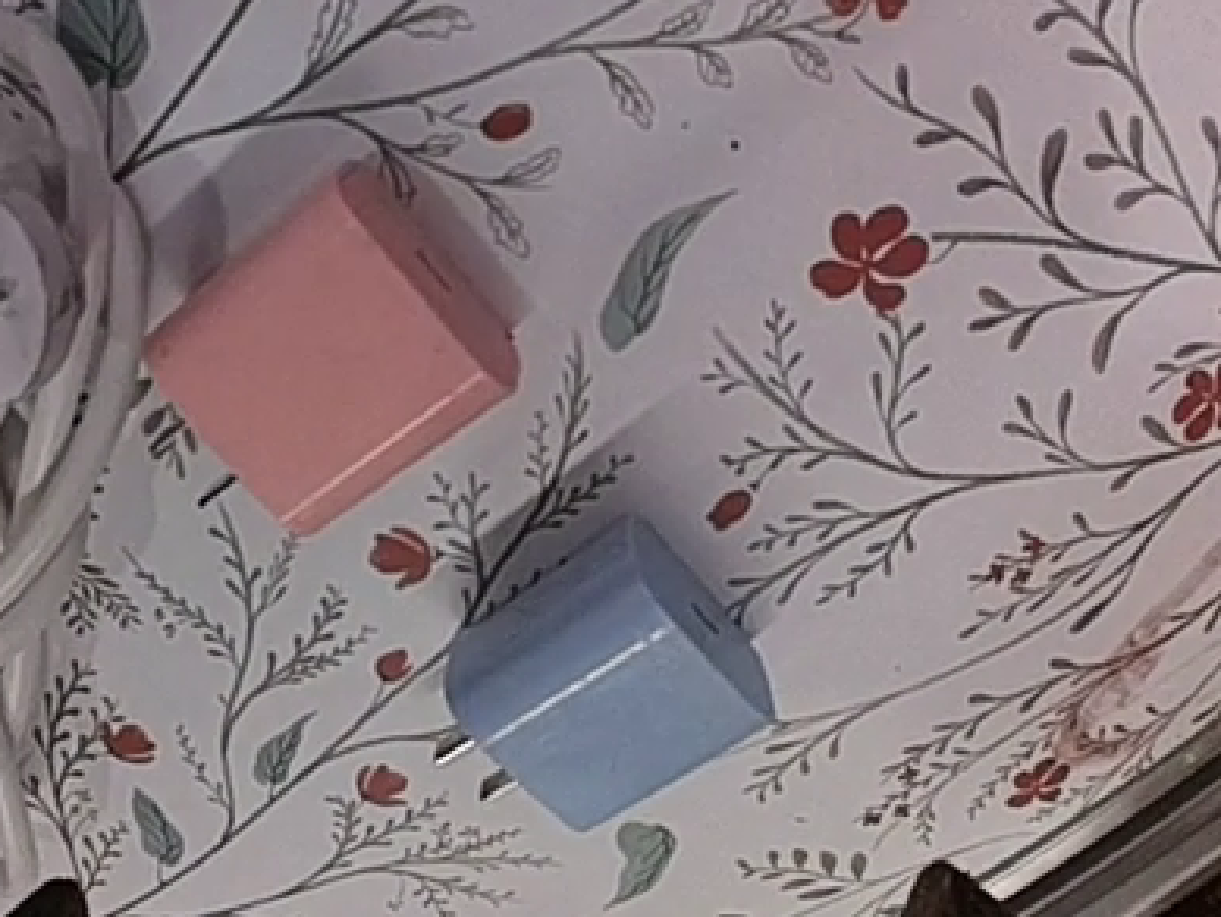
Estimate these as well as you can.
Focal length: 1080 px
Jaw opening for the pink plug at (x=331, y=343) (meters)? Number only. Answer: 0.046
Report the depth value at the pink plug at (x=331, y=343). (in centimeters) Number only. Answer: 15.3
